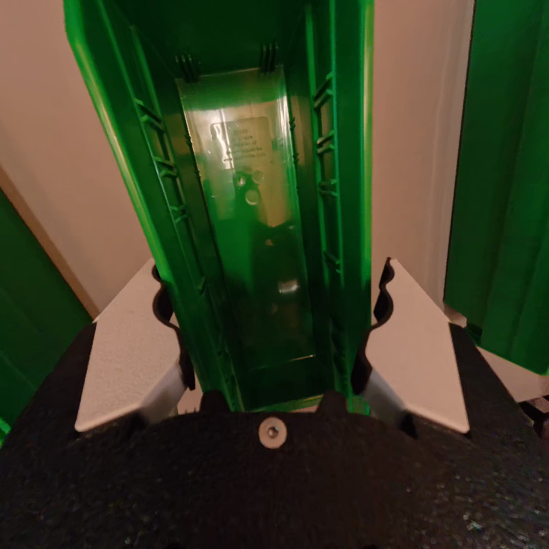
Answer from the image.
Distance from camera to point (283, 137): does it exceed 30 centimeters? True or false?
False.
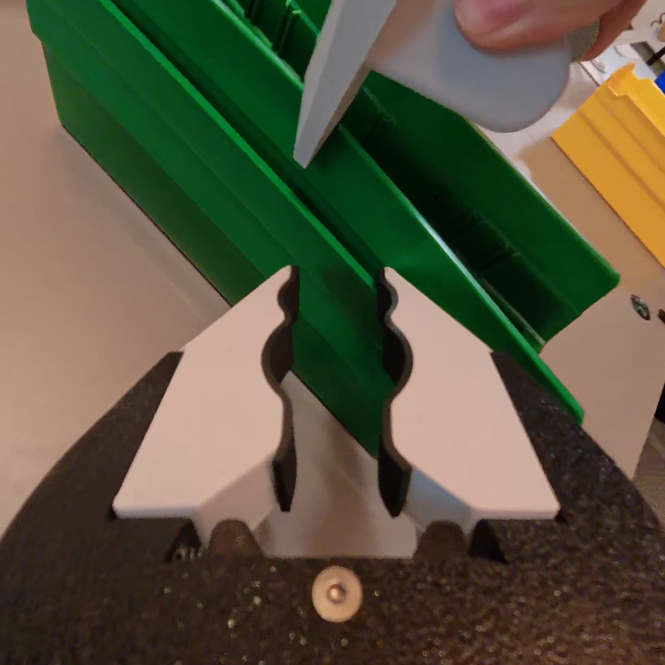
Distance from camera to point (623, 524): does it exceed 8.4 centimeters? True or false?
False.
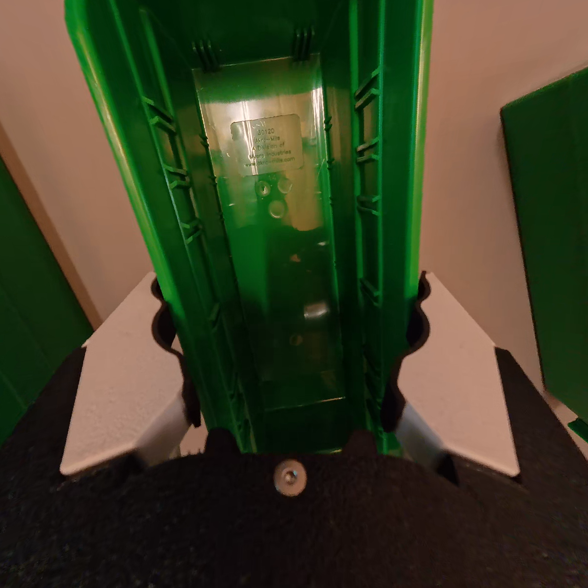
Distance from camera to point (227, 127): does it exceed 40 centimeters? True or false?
False.
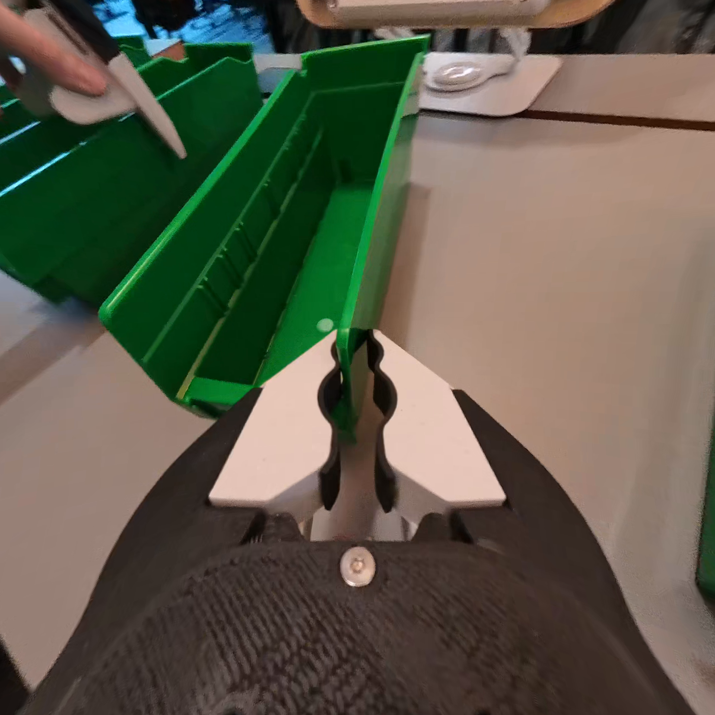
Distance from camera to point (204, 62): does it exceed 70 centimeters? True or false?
False.
